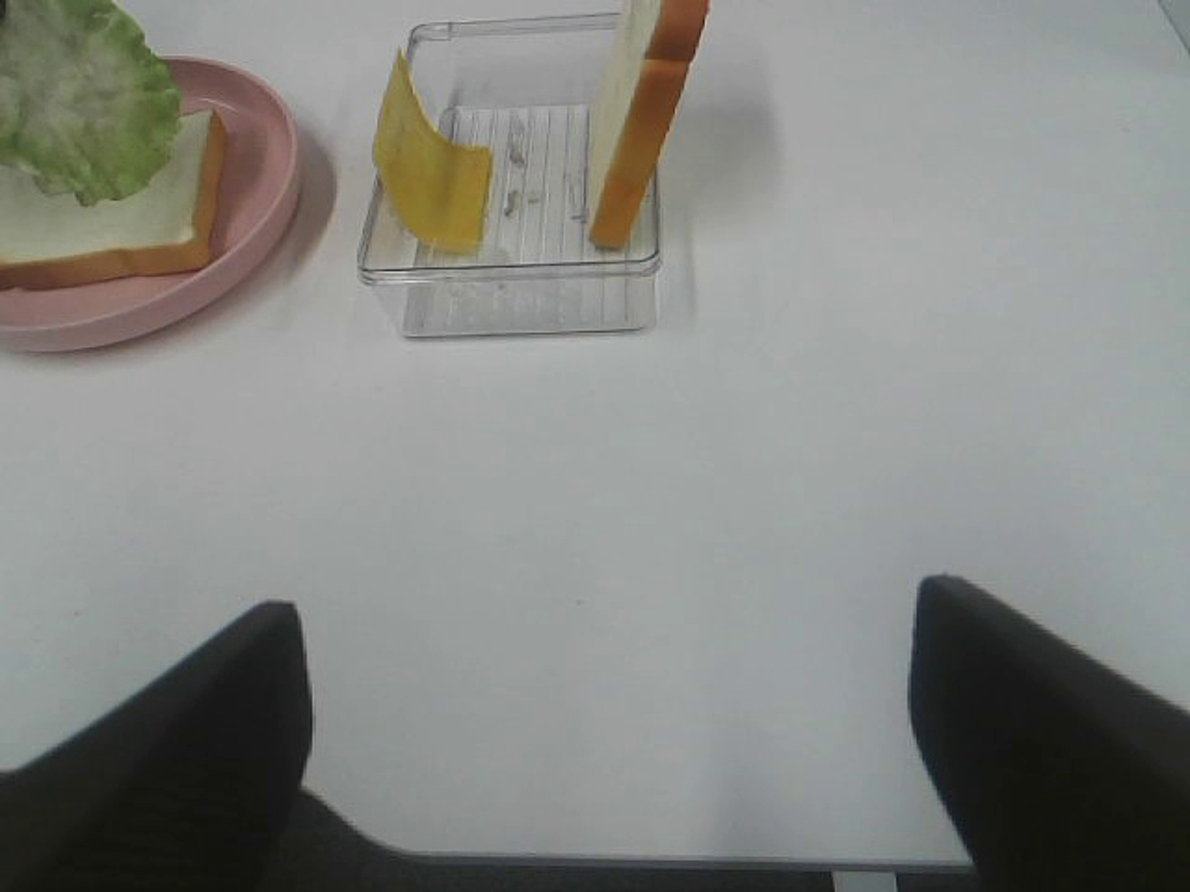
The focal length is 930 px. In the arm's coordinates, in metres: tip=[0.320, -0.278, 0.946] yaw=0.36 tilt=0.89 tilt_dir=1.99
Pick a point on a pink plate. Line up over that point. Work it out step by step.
Pink plate: pixel (97, 314)
Spot straight below the gripper: (627, 837)
Offset right in the picture: about -0.254 m
Offset up in the picture: about 0.241 m
Picture right, in the arm's axes = (cos(yaw), sin(yaw)) = (cos(0.36), sin(0.36)) = (0.936, 0.352)
Picture up, in the arm's axes = (-sin(yaw), cos(yaw)) = (-0.352, 0.936)
Move = offset right * picture right + offset up * picture up = -0.254 * (0.936, 0.352) + 0.241 * (-0.352, 0.936) = (-0.323, 0.136) m
Goal = tip + move = (0.320, -0.278) + (-0.323, 0.136) = (-0.003, -0.142) m
Length of the move = sqrt((-0.323)^2 + 0.136^2) = 0.350 m
Lined up before the move (within 0.02 m)? 0.350 >= 0.02, so no
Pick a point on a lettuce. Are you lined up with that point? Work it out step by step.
Lettuce: pixel (88, 101)
Spot straight below the gripper: (627, 837)
Offset right in the picture: about -0.242 m
Offset up in the picture: about 0.312 m
Picture right, in the arm's axes = (cos(yaw), sin(yaw)) = (cos(0.36), sin(0.36)) = (0.936, 0.352)
Picture up, in the arm's axes = (-sin(yaw), cos(yaw)) = (-0.352, 0.936)
Move = offset right * picture right + offset up * picture up = -0.242 * (0.936, 0.352) + 0.312 * (-0.352, 0.936) = (-0.336, 0.207) m
Goal = tip + move = (0.320, -0.278) + (-0.336, 0.207) = (-0.016, -0.071) m
Length of the move = sqrt((-0.336)^2 + 0.207^2) = 0.395 m
Lined up (within 0.02 m)? 0.395 >= 0.02, so no
